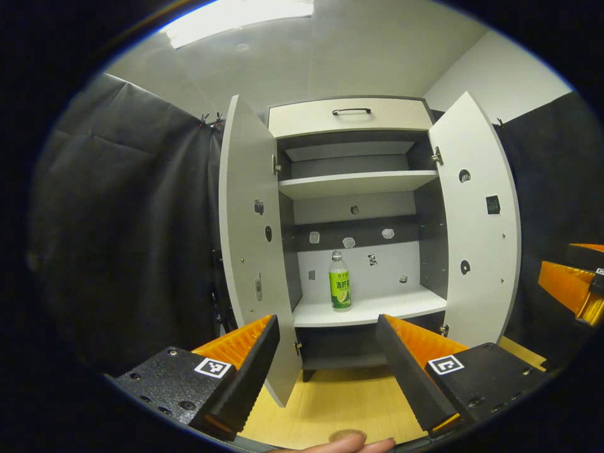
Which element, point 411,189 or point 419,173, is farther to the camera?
point 411,189

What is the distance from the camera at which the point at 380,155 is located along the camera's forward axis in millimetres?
717

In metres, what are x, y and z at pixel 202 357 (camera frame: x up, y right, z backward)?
(-0.073, -0.053, -0.071)

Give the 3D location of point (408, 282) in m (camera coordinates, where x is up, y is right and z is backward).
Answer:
(-0.249, 0.404, -0.671)

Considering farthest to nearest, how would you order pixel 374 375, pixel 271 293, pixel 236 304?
pixel 374 375
pixel 271 293
pixel 236 304

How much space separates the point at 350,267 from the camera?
2.342 feet

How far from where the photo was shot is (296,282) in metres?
0.67

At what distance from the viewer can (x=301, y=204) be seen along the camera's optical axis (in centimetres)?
76.1

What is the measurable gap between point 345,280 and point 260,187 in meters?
0.37

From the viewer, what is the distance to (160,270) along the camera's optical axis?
1.906 feet

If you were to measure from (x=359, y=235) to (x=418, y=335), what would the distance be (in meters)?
0.63

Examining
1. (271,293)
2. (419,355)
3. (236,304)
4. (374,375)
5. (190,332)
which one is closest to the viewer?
(419,355)

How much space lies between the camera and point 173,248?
662 mm

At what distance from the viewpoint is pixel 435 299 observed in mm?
474

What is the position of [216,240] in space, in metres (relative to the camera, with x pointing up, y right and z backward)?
(-0.069, -0.395, -0.868)

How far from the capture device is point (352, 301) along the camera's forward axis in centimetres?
64.5

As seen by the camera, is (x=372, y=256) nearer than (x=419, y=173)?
No

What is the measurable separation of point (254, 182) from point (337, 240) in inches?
17.41

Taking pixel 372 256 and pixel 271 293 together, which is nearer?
pixel 271 293

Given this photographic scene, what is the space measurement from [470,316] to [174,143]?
1217mm

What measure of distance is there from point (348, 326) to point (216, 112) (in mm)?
1434

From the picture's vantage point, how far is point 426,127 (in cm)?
43.3

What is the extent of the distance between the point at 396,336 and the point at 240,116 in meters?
0.42
